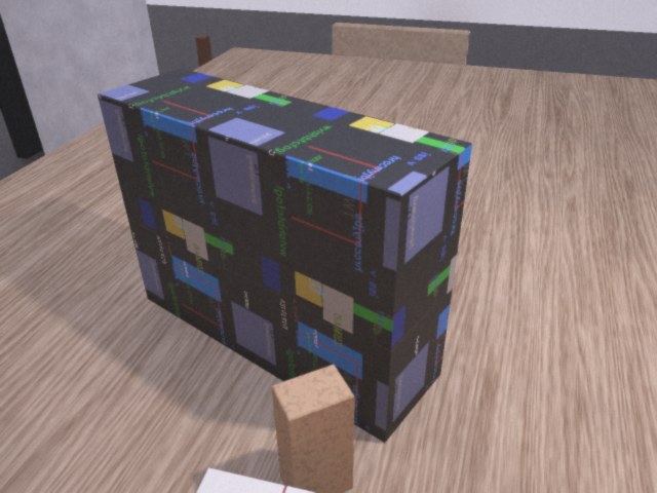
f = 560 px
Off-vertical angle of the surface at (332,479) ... 0 deg
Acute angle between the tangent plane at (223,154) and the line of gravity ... 0 deg
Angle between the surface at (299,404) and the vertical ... 90 deg
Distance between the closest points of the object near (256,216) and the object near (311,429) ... 2.6 cm
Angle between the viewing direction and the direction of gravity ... 56 deg
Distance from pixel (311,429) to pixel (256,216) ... 12.7 cm
